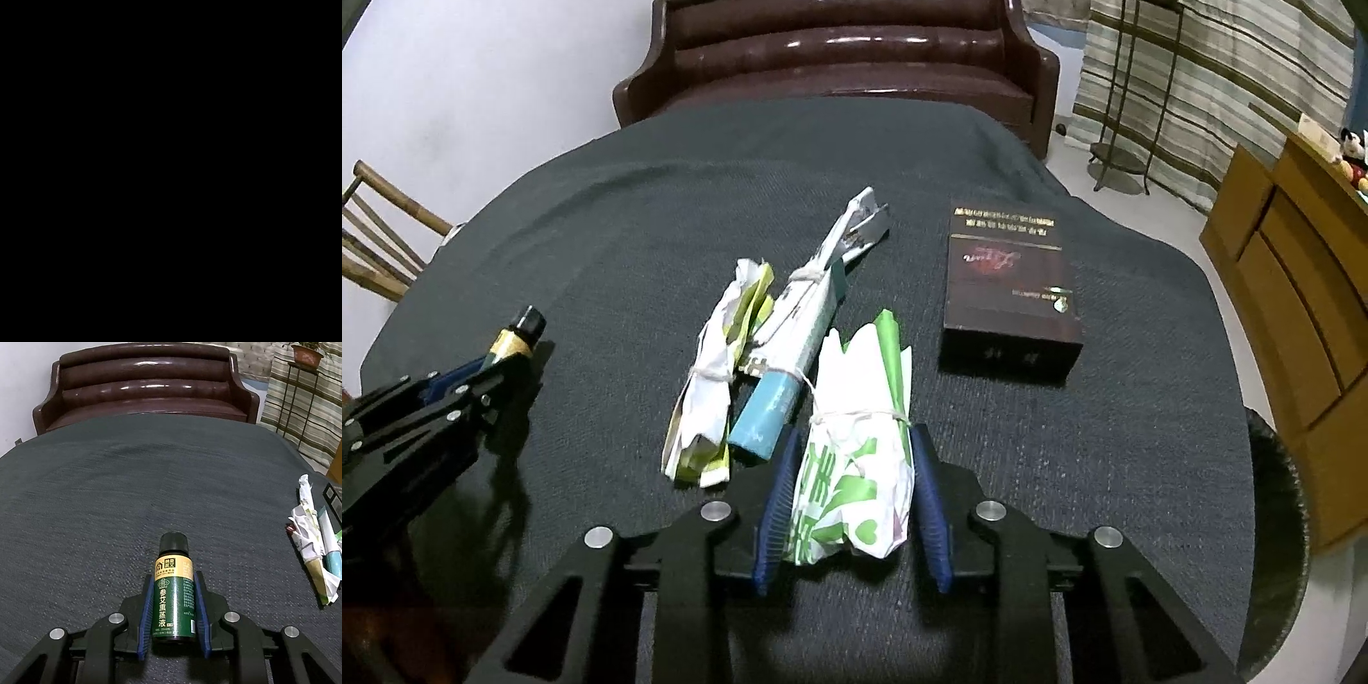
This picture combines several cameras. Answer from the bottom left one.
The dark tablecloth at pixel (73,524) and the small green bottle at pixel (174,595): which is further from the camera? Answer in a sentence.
Between the small green bottle at pixel (174,595) and the dark tablecloth at pixel (73,524), the one that lies farther from the camera is the dark tablecloth.

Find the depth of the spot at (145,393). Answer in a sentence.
The camera sees the spot at (145,393) at a depth of 158.9 cm.

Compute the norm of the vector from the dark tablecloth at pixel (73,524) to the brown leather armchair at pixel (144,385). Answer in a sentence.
The dark tablecloth at pixel (73,524) and the brown leather armchair at pixel (144,385) are 185.4 cm apart.

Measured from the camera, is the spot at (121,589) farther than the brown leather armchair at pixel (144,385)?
no

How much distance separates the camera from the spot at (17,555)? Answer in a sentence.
From the viewpoint of this photo, the spot at (17,555) is 13.5 cm away.

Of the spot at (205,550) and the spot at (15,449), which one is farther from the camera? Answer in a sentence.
Of the spot at (15,449) and the spot at (205,550), the one with the larger depth is the spot at (15,449).

